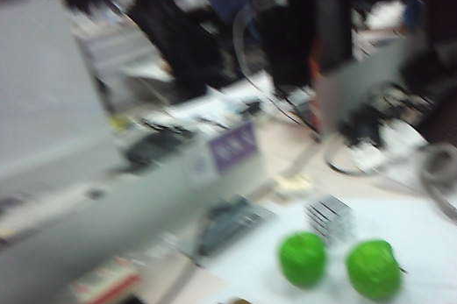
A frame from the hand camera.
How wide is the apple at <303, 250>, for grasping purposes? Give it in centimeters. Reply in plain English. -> I'd say 6.8 centimeters.
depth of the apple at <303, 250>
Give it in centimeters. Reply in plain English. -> The camera is 59.2 centimeters from the apple at <303, 250>.
